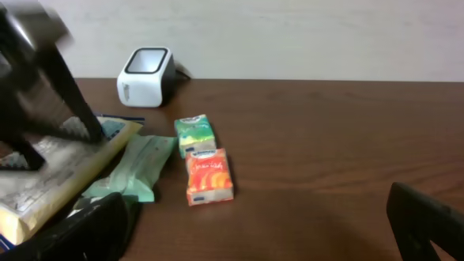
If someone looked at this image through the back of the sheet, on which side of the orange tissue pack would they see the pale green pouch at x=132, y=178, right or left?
Right.
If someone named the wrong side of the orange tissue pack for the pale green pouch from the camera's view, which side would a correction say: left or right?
Left.
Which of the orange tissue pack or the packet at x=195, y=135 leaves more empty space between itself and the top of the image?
The orange tissue pack.
